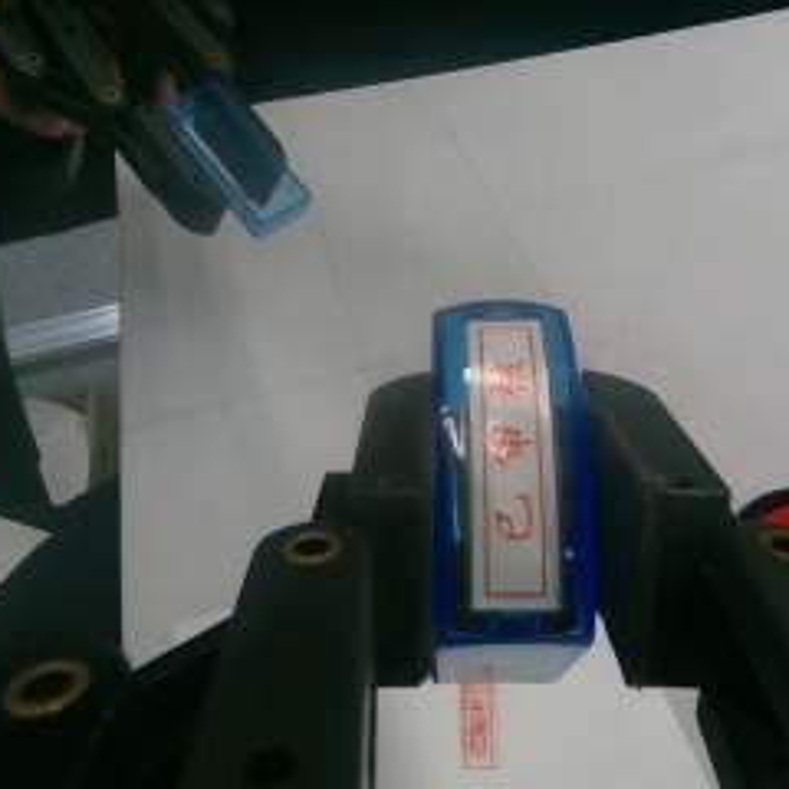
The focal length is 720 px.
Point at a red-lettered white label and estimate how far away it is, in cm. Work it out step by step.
Pixel: (507, 386)
Opposite edges: (516, 323), (516, 609)
Size in pixels = 609 - 323 = 286 px
Real size ~ 3.7 cm
Distance = focal length * real size / size in pixels = 720 * 3.7 / 286 = 9.3 cm
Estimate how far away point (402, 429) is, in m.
0.089
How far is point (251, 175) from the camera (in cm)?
22.4
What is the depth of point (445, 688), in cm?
22.5
